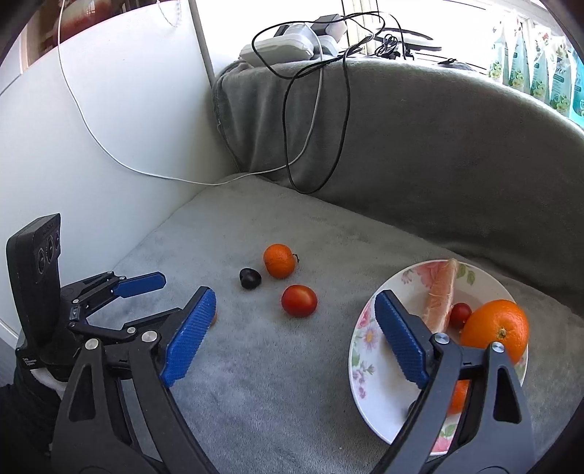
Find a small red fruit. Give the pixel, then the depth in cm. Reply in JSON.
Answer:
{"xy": [461, 315], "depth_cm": 14.8}

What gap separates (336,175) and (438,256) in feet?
0.571

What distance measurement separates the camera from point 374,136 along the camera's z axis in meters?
0.227

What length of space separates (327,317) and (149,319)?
0.157m

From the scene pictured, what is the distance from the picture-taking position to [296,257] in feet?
0.848

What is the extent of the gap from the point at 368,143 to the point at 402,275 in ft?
0.501

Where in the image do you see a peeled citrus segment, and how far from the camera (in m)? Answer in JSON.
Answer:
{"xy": [440, 303], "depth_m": 0.153}

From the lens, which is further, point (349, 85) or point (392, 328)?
point (349, 85)

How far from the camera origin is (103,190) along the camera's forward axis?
257mm

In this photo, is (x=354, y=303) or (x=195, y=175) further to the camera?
(x=195, y=175)

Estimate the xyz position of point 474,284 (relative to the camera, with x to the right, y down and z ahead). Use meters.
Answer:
(0.180, 0.054, 0.165)

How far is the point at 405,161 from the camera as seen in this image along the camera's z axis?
0.730 ft

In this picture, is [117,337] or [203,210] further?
[203,210]

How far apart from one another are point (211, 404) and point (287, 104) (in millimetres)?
357

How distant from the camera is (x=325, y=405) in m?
0.142

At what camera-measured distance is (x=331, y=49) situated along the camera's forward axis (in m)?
0.250

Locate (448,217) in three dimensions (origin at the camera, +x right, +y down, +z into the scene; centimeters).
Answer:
(18.8, -1.5, 22.6)

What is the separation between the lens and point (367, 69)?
0.590ft

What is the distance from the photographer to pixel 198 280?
25.7 centimetres
